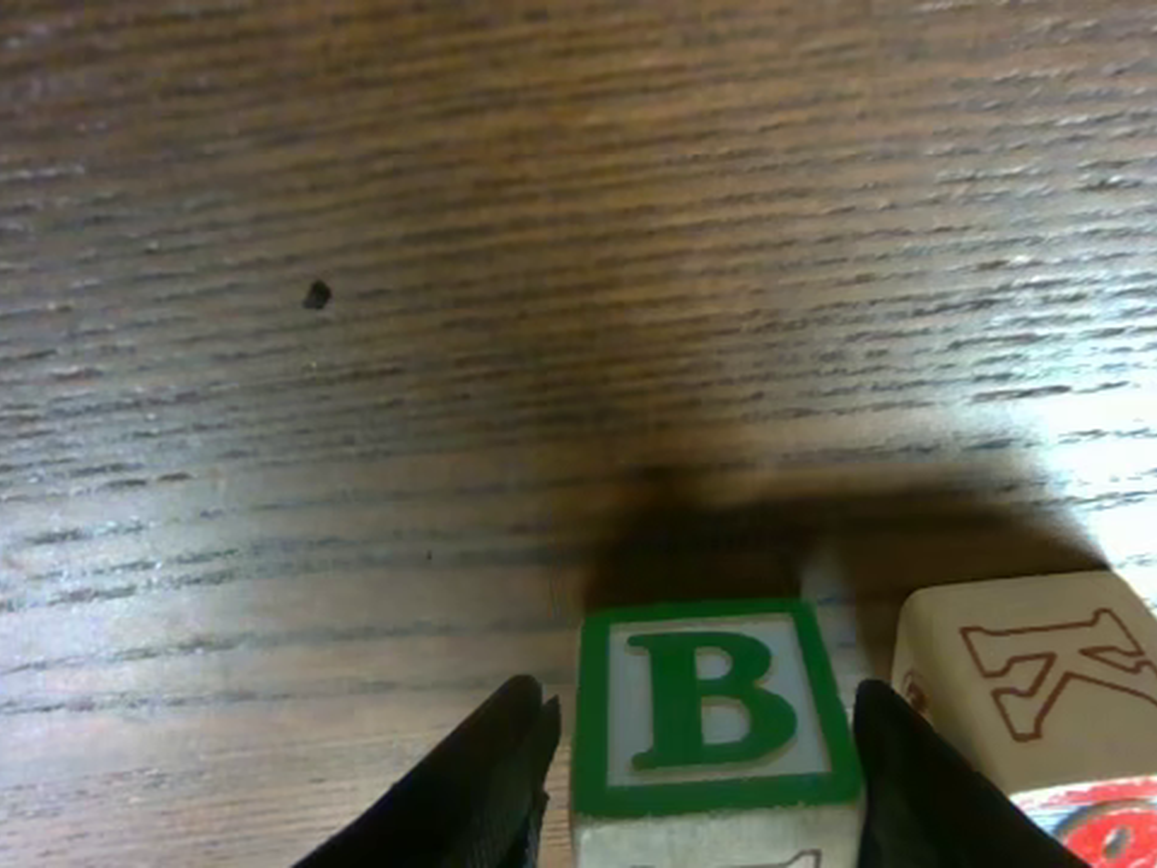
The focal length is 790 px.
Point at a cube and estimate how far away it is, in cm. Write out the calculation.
Pixel: (714, 751)
Edge pixels: (574, 734), (849, 734)
Span in the image = 849 − 574 = 275 px
Actual span ≈ 2.9 cm
Distance from the camera = focal length × actual span / span in the image = 790 × 2.9 / 275 = 8.3 cm
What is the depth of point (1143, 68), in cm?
7.3
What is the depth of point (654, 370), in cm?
8.5
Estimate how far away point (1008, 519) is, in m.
0.099
